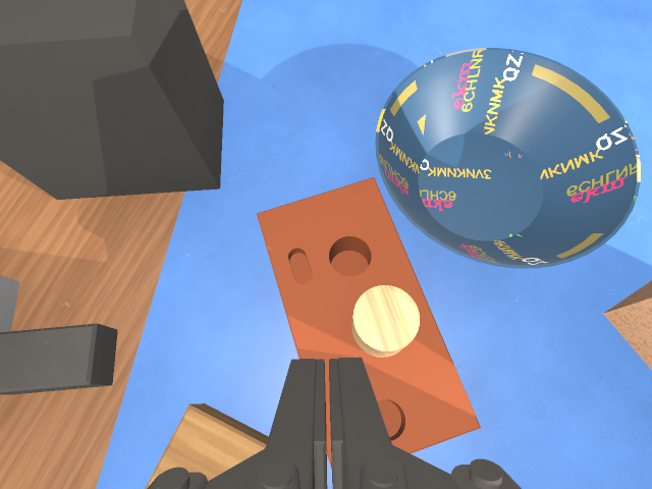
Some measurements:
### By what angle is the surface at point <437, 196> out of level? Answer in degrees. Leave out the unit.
0

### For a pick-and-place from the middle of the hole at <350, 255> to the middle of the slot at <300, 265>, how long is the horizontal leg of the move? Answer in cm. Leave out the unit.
2

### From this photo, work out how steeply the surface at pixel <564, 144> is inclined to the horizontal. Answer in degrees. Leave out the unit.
53

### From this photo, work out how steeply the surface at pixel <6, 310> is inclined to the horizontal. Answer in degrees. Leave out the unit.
90

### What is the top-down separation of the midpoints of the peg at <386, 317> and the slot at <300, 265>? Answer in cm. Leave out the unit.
4

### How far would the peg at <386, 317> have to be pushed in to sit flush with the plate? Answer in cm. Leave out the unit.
2

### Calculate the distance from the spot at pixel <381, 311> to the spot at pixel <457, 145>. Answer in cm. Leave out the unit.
14

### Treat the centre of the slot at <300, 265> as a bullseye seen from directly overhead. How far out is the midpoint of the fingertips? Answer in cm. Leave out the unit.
5

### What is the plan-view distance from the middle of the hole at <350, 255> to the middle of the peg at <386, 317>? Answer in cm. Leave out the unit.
3

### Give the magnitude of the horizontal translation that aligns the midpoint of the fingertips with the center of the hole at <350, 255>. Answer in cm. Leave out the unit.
5

